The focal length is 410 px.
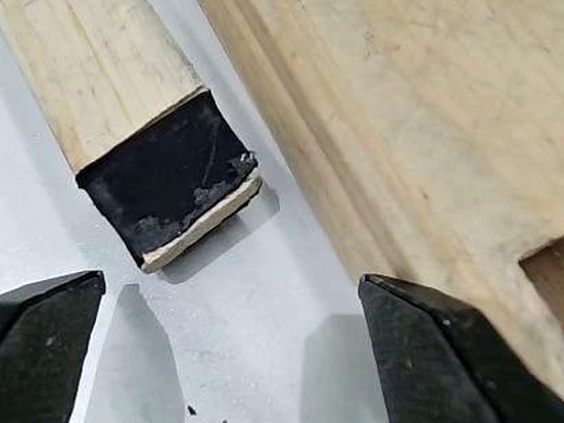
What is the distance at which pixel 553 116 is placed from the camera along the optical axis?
11.1 cm

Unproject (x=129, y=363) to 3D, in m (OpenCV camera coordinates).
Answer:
(-0.041, 0.040, 0.104)

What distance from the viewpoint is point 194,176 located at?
0.343 ft

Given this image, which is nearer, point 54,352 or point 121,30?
point 54,352

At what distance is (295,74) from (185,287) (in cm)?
6.4

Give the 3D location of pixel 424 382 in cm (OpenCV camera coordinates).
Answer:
(2.4, 2.8, 6.8)

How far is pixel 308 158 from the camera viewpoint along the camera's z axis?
117 mm

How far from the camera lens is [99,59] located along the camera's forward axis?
0.111 meters

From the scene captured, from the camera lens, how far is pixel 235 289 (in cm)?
11.3

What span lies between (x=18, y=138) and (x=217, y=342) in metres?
0.090

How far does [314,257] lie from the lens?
0.383 ft

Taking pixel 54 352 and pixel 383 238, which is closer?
pixel 54 352

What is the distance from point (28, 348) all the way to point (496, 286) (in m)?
0.090

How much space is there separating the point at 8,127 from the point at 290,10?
0.093 m

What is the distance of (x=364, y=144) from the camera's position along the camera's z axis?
10.5 cm

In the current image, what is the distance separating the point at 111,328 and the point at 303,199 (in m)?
0.065

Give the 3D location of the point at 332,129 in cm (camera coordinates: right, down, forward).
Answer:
(1.2, -2.0, 10.9)

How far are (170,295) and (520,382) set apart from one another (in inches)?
3.28

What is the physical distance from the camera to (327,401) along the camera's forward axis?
103mm

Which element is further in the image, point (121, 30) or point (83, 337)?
point (121, 30)

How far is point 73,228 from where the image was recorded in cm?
11.8
